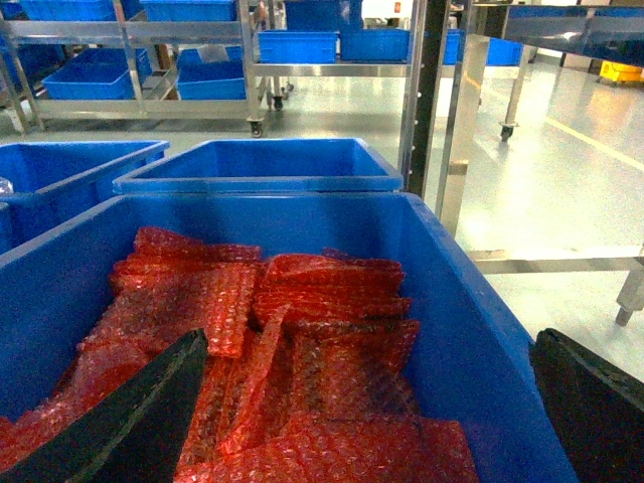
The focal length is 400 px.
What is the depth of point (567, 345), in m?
0.091
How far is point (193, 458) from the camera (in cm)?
24.2
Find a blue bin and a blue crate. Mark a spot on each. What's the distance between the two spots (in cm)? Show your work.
Blue bin: pixel (235, 165), depth ≈ 93.0 cm
Blue crate: pixel (70, 186), depth ≈ 54.2 cm
Offset in the image plane ≈ 17.3 cm
Depth offset = 93.0 − 54.2 = 38.8 cm
Total distance = √(offset in the image plane² + depth offset²) = √(17.3² + 38.8²) = 42.5 cm
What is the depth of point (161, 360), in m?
0.083
